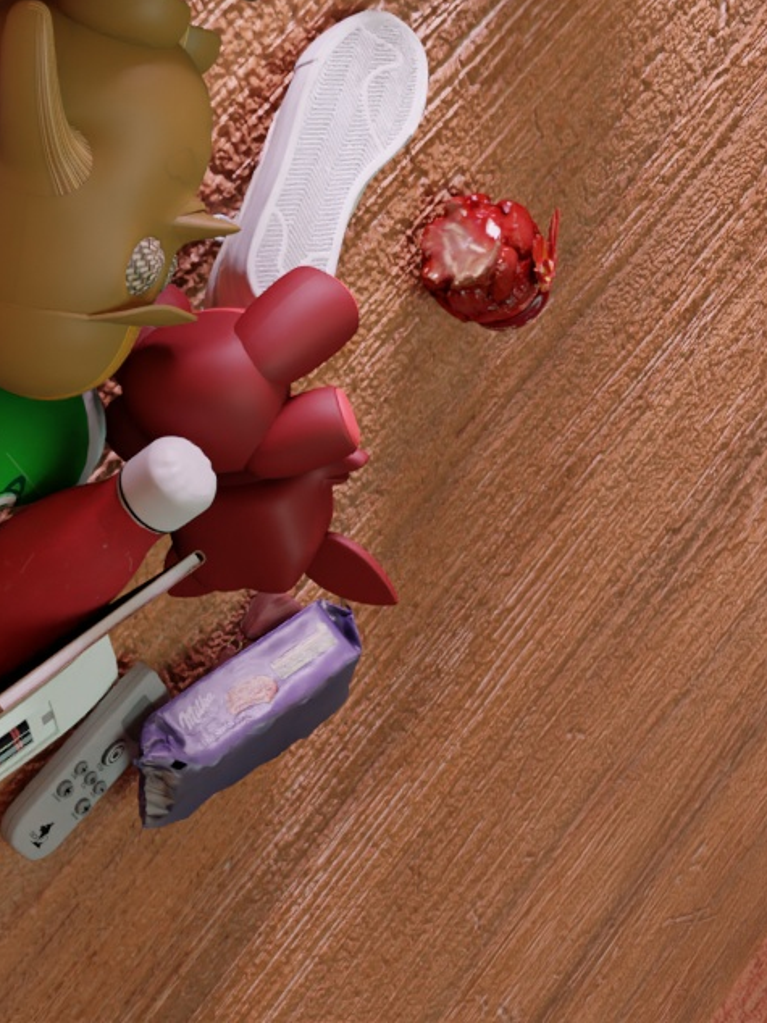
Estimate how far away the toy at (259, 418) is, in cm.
84.0
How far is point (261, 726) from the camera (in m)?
1.061
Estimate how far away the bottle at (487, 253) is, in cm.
108.3
